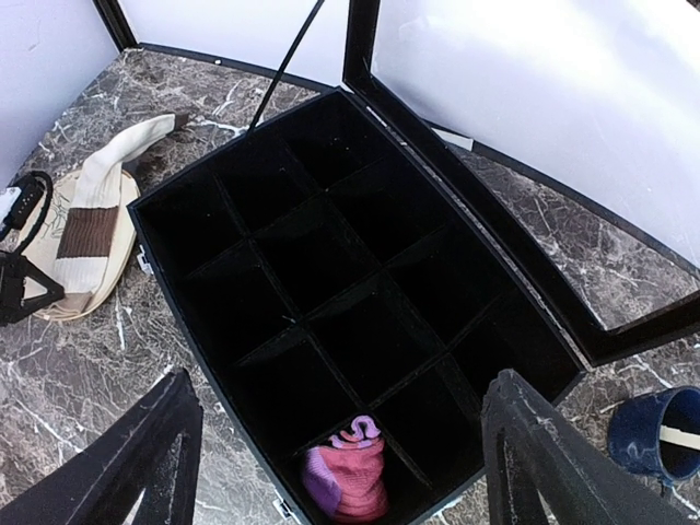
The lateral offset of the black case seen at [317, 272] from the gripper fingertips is 2.5 centimeters left.
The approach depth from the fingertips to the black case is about 23.7 centimeters.
